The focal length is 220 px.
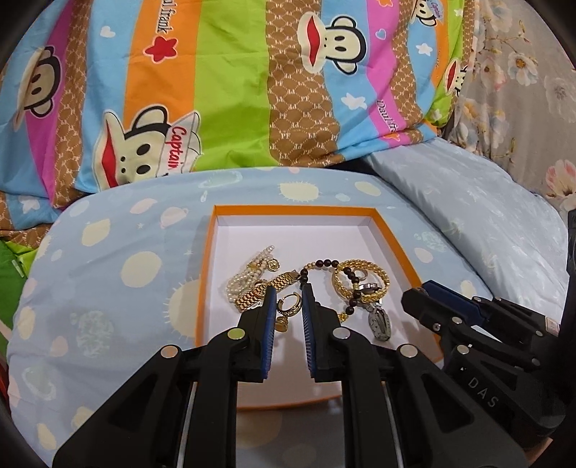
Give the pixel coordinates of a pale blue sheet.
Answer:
(119, 259)

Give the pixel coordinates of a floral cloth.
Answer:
[521, 90]

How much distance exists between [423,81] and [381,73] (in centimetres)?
21.5

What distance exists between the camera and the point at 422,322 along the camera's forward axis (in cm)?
11.5

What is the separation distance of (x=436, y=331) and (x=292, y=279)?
142 millimetres

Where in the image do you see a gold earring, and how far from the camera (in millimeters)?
(288, 301), 198 millimeters

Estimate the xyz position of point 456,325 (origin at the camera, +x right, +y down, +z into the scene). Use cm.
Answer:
(9.1, 5.0, 8.6)

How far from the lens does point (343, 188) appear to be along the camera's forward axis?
372 mm

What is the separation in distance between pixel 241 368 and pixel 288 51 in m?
0.521

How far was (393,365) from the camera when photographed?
61 millimetres

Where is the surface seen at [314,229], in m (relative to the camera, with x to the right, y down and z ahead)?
(0.033, -0.005, 0.278)

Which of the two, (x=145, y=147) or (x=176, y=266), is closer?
(x=176, y=266)

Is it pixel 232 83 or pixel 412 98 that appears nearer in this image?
pixel 232 83

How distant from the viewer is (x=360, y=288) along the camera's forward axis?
197mm

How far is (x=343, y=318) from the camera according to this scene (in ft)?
0.596

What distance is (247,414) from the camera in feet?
0.390

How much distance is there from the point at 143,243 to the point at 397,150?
1.799ft

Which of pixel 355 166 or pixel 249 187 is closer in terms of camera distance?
pixel 249 187

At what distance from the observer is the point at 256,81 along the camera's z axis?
35.2cm

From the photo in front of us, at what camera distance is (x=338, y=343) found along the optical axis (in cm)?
7.1

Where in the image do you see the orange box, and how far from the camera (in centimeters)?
[390,234], 24.8 centimeters
